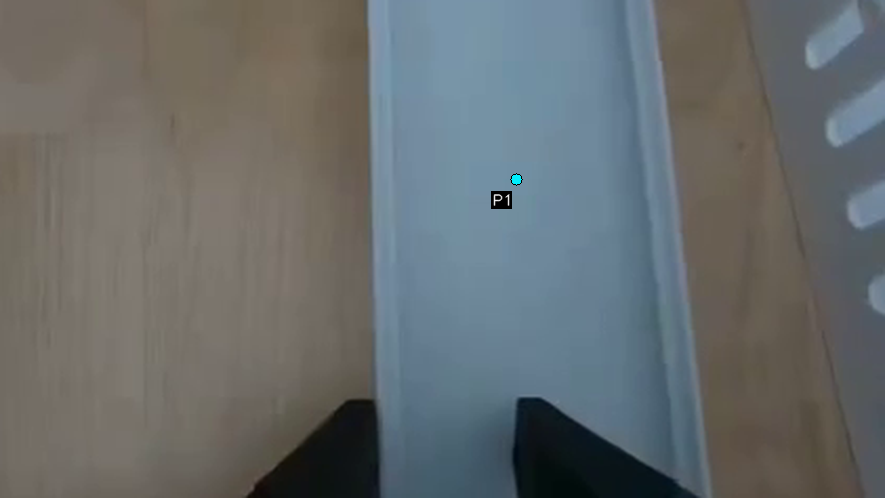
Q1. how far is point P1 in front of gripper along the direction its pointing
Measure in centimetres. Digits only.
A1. 1.9

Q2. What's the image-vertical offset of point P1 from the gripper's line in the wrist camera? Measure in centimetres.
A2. up: 3.5

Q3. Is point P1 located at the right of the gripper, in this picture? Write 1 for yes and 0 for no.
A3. 1

